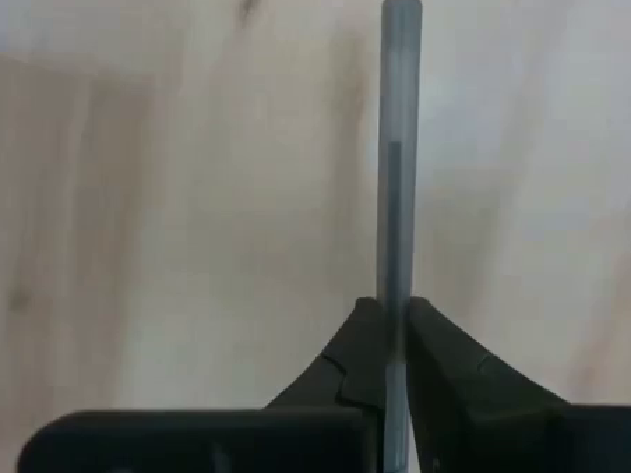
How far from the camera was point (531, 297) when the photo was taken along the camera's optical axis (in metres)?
0.127

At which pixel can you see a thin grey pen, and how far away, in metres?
(398,168), 0.109 metres

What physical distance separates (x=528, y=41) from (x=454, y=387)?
0.295 ft

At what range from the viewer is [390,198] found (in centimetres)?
10.9

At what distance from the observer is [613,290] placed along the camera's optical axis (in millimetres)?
128

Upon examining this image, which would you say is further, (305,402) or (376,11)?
(376,11)

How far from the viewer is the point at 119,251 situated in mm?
114

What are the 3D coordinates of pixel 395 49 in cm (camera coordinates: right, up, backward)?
(1.9, 4.4, -10.5)

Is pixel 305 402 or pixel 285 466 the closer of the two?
pixel 285 466

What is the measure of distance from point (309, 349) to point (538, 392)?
0.065 m

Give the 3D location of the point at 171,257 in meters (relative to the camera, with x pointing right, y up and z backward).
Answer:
(-0.036, -0.005, -0.115)

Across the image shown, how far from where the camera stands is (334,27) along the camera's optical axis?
0.346ft

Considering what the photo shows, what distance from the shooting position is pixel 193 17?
103 millimetres

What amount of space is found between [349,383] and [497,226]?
75 mm

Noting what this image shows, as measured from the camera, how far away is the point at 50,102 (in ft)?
0.344

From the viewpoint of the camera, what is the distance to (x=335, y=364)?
0.072 meters

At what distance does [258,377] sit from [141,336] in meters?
0.031
